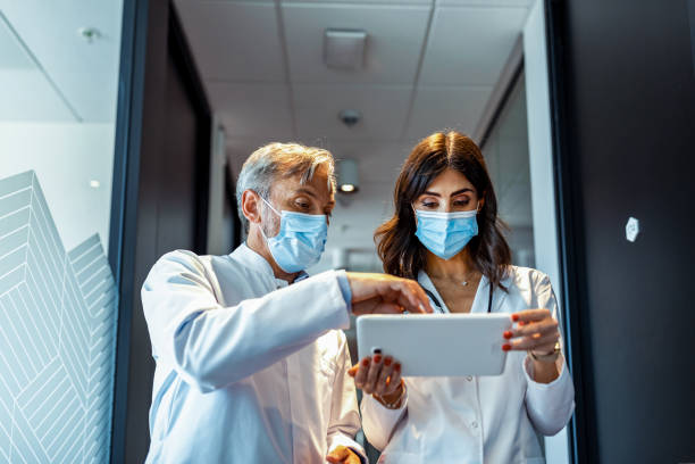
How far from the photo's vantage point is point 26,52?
6.01 ft

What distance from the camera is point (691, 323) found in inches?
68.6

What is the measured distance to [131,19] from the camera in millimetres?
2465

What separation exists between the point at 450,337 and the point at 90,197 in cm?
145

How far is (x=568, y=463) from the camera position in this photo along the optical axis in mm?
2574

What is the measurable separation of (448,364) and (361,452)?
416 mm

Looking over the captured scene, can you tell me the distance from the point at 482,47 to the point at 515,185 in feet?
2.59

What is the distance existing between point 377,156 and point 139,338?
328 cm

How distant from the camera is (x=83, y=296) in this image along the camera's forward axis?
2.02 metres

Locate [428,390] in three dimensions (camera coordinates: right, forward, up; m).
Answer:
(0.18, 1.47, -0.35)

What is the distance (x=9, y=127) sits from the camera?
1671 mm

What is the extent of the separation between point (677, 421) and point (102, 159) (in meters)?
1.97

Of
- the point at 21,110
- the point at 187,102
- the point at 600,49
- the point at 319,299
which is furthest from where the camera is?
the point at 187,102

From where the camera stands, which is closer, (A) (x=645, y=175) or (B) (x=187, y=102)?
(A) (x=645, y=175)

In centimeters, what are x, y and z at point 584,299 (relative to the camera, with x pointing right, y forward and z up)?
(93, 259, -26)

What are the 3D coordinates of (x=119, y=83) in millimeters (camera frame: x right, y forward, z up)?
(-833, 2416, 542)

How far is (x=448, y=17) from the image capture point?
3268 mm

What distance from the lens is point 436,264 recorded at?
1.71 m

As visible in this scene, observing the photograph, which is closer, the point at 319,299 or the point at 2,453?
the point at 319,299

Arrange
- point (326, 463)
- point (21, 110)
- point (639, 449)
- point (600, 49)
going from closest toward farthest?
point (326, 463), point (21, 110), point (639, 449), point (600, 49)

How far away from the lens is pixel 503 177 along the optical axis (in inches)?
159

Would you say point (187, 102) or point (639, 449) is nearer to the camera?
point (639, 449)

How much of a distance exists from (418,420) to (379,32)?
241cm
